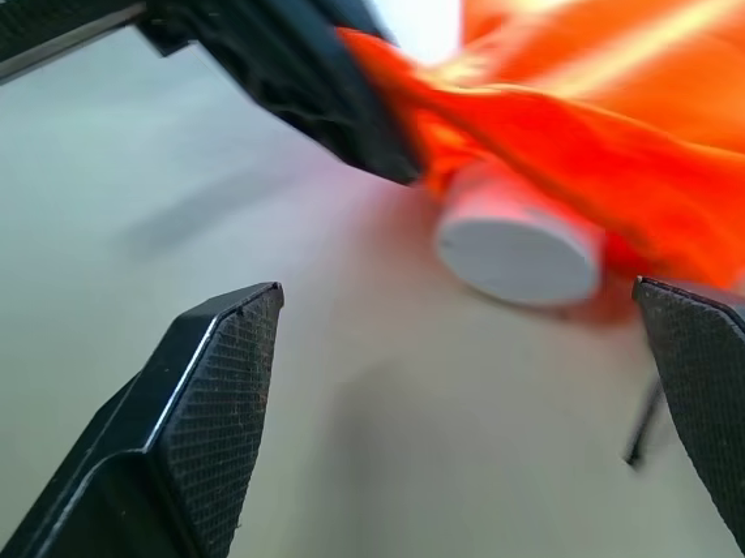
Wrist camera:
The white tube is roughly 4 cm across.
